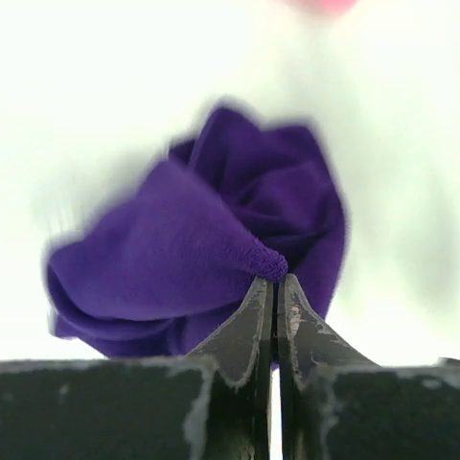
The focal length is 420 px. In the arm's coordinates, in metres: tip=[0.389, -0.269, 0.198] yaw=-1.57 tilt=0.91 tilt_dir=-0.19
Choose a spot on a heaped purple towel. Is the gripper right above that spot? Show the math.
Heaped purple towel: pixel (195, 259)
Spot straight below the gripper: (225, 255)
Error right in the image ≈ -0.027 m
Error up in the image ≈ 0.006 m
Image right, in the arm's axes = (cos(yaw), sin(yaw)) = (cos(-1.57), sin(-1.57)) = (0.001, -1.000)
Image up, in the arm's axes = (-sin(yaw), cos(yaw)) = (1.000, 0.001)
Move = error right · image right + error up · image up = -0.027 · (0.001, -1.000) + 0.006 · (1.000, 0.001) = (0.006, 0.027) m
New position = tip + move = (0.389, -0.269) + (0.006, 0.027) = (0.395, -0.242) m
Distance to move = √(0.006² + 0.027²) = 0.028 m
Lined up (within 0.02 m)? 0.028 ≥ 0.02, so no
